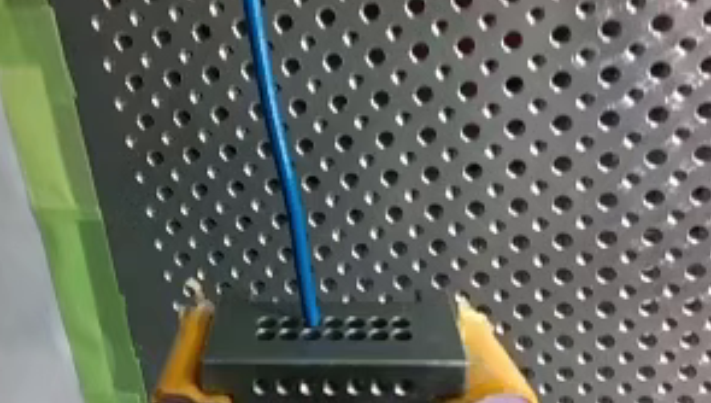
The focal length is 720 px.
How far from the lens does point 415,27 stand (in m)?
0.327

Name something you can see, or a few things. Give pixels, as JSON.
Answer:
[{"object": "blue cable", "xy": [278, 138]}, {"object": "grey connector", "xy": [333, 348]}]

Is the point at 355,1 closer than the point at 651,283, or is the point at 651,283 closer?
the point at 355,1

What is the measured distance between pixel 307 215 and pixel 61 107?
13.7cm

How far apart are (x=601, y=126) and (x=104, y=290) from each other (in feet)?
0.919

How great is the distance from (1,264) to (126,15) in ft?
0.586

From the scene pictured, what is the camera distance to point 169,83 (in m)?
0.357

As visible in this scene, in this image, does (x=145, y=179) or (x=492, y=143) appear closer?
(x=492, y=143)

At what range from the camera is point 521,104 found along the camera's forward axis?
13.20 inches

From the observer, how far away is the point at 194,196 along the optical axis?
14.90 inches

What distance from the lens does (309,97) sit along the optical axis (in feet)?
1.139

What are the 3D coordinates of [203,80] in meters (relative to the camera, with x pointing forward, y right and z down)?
(0.351, -0.074, -0.058)

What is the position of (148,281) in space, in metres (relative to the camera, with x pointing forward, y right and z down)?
(0.405, -0.117, 0.045)

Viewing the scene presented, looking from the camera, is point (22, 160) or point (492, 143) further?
point (22, 160)

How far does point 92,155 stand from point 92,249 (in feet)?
0.189

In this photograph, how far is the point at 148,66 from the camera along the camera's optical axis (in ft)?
1.157

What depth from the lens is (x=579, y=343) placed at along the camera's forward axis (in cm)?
38.3

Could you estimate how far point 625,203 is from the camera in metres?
0.348
